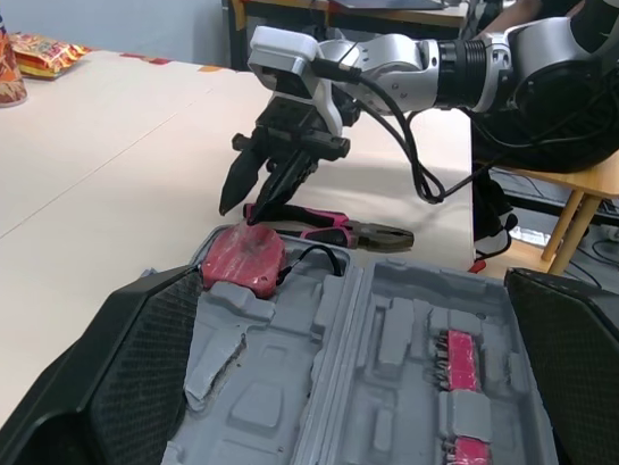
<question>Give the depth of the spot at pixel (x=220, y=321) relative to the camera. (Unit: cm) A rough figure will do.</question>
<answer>Close to 31 centimeters.</answer>
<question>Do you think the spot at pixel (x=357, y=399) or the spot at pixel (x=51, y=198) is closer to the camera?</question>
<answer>The nearer one is the spot at pixel (x=357, y=399).</answer>
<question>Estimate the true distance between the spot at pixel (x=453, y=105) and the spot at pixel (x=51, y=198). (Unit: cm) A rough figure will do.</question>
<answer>Just about 39 centimeters.</answer>
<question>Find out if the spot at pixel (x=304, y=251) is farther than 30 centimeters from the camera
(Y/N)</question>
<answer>Y</answer>
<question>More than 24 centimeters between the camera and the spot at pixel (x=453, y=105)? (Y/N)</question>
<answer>Y</answer>
